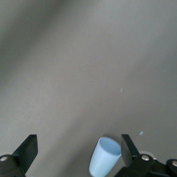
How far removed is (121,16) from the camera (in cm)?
42.4

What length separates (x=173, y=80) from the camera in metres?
0.438

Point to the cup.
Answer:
[105, 158]

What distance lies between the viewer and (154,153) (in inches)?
18.36

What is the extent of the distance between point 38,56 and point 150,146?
462 millimetres

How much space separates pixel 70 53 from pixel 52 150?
32.6cm

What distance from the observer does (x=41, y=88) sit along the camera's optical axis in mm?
458

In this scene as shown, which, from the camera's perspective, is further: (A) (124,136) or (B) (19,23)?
(B) (19,23)

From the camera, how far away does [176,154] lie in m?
0.463

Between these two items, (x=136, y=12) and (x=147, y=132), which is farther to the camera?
(x=147, y=132)

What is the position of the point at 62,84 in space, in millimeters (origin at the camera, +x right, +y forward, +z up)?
(-84, 454, 11)

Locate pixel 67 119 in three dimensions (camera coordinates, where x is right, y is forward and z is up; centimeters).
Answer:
(-6.8, 46.6, -10.1)

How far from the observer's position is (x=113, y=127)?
462 mm

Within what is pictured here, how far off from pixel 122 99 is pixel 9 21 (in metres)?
0.429

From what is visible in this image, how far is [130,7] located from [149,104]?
0.298m

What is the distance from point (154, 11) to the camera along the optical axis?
41.8cm

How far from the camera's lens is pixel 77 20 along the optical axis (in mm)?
430

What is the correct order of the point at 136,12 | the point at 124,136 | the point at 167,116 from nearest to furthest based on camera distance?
the point at 124,136 → the point at 136,12 → the point at 167,116
